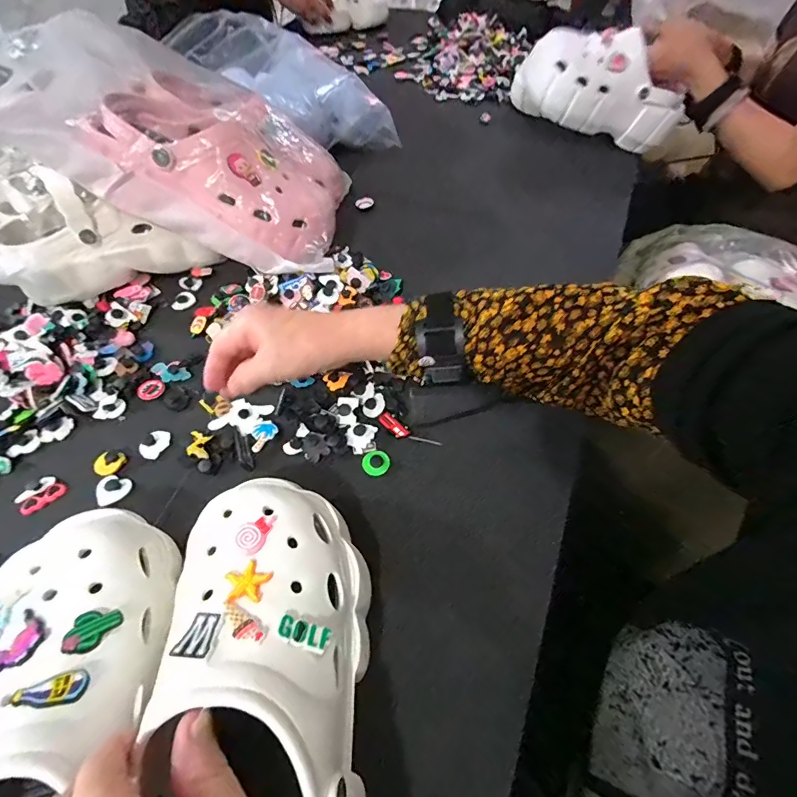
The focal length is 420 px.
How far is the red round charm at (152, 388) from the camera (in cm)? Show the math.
Endpoints: (136, 390), (165, 390)
Actual span ≈ 2.9 cm
Apparent span = 165 − 136 = 29 px
Distance from the camera = focal length × actual span / apparent span = 420 × 2.9 / 29 = 42.0 cm
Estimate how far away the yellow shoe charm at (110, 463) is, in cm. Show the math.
Endpoints: (92, 467), (128, 459)
Actual span ≈ 3.3 cm
Apparent span = √((128 − 92)² + (467 − 459)²) = 37 px
Distance from the camera = focal length × actual span / apparent span = 420 × 3.3 / 37 = 37.5 cm
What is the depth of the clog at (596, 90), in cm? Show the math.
Endpoints: (508, 94), (682, 96)
Actual span ≈ 27.2 cm
Apparent span = √((682 − 508)² + (96 − 94)²) = 174 px
Distance from the camera = focal length × actual span / apparent span = 420 × 27.2 / 174 = 65.7 cm
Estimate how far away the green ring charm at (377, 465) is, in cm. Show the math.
Endpoints: (360, 463), (391, 463)
Actual span ≈ 2.7 cm
Apparent span = 391 − 360 = 31 px
Distance from the camera = focal length × actual span / apparent span = 420 × 2.7 / 31 = 36.6 cm
